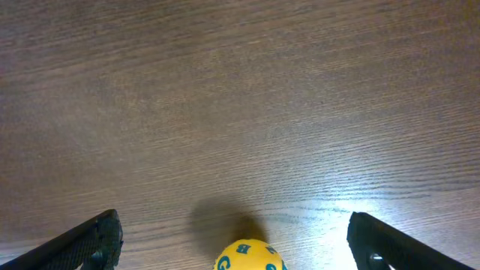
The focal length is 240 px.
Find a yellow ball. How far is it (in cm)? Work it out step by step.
Position in the image: (249, 255)
Endpoints: (220, 254), (279, 254)
Size in the image = 279 - 220 = 59 px
Actual size ~ 4.9 cm
Depth = focal length * actual size / size in the image = 240 * 4.9 / 59 = 19.9 cm
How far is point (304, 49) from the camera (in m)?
0.20
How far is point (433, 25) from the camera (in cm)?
20.2
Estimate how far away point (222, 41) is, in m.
0.20
